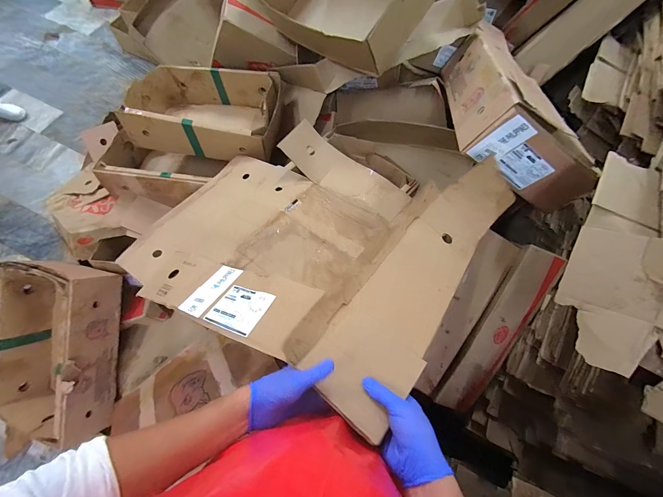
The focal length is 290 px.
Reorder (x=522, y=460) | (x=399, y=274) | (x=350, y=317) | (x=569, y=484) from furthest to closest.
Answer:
(x=522, y=460) > (x=569, y=484) > (x=399, y=274) > (x=350, y=317)

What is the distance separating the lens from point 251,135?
3.476 feet

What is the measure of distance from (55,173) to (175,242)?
1343 mm

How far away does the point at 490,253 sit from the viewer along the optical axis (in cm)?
93.1

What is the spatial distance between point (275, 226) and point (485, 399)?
85.7 cm

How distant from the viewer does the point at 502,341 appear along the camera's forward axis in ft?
2.975

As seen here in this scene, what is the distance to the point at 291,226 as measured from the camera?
0.860 m

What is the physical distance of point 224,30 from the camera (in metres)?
1.154

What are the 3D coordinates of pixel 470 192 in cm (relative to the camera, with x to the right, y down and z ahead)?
(36.0, -14.7, 75.9)

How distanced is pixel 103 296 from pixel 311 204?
31.67 inches

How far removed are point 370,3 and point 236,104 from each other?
693 mm

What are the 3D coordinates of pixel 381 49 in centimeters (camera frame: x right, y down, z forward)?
(16.0, -63.6, 93.5)

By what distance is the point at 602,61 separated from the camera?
40.42 inches

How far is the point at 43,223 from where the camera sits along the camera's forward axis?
1453 mm

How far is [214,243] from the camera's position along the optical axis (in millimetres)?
832

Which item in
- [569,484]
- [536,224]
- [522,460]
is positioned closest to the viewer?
[569,484]

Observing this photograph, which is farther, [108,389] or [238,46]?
[238,46]

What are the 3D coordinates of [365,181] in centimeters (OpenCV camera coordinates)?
(11.5, -23.0, 100.1)

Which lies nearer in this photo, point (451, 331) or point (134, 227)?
point (451, 331)

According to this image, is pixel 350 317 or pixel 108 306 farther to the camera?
pixel 108 306

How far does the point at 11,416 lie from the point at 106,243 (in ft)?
2.233

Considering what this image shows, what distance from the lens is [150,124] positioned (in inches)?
43.28

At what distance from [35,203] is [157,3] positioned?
125.3 centimetres
